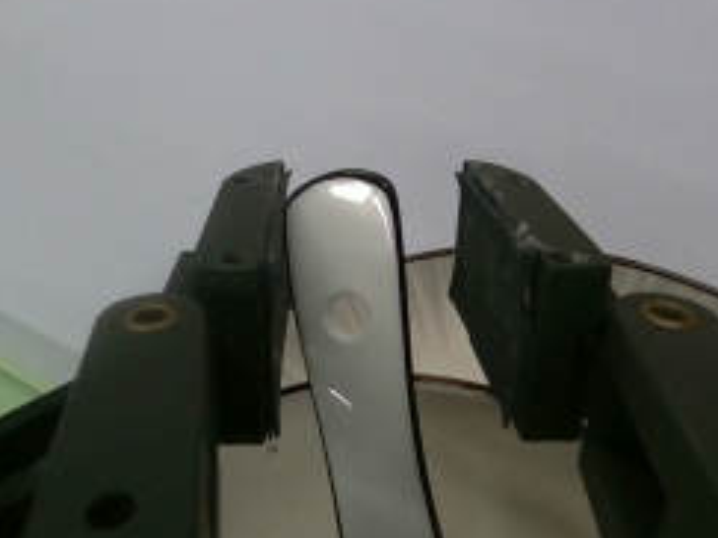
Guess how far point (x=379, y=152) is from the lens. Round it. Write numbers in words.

Nineteen centimetres

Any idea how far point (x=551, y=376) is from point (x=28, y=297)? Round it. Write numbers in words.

Seventeen centimetres

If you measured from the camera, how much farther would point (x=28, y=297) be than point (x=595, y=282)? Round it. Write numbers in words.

Twelve centimetres

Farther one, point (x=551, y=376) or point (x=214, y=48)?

Point (x=214, y=48)

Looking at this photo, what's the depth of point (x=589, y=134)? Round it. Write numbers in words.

Eighteen centimetres

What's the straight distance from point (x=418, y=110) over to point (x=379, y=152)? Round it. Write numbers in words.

Two centimetres

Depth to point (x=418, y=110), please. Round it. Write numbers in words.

Twenty centimetres

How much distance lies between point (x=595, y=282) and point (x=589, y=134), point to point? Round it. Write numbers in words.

Twelve centimetres

